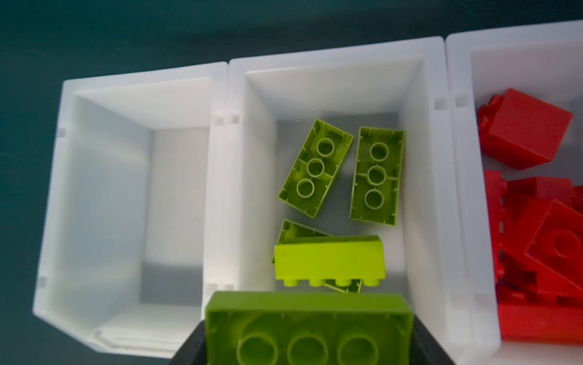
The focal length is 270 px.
[request] Which is the far one, the red bin @ column 477, row 206 or the green brick @ column 307, row 352?
[reply] the red bin
[request] Guess how far pixel column 513, row 269 is from the lens. Roughly is fine.
[reply] around 0.16 m
[request] Let me know the depth of pixel column 50, row 333. Roughly is fine.
[reply] around 0.24 m
